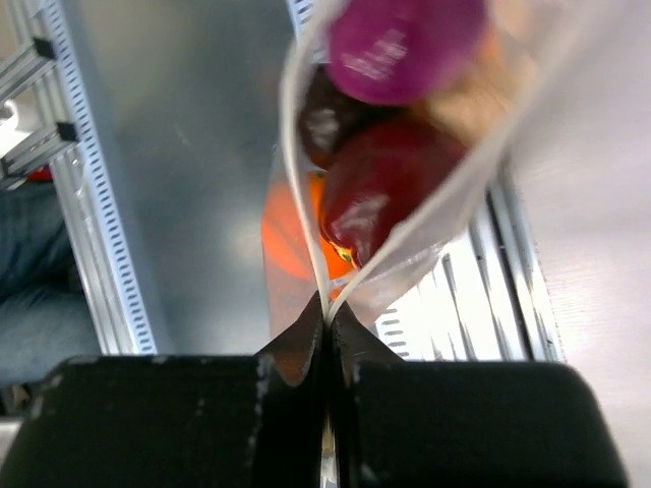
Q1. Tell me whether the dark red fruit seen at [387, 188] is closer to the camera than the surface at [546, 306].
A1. yep

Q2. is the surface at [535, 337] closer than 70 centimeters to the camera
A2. yep

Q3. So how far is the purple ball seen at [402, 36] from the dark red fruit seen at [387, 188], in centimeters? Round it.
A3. 8 centimeters

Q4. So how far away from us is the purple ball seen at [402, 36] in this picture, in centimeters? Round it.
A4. 20 centimeters

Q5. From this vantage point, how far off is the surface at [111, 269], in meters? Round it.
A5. 0.57 meters

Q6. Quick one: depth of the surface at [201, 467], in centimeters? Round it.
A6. 3 centimeters

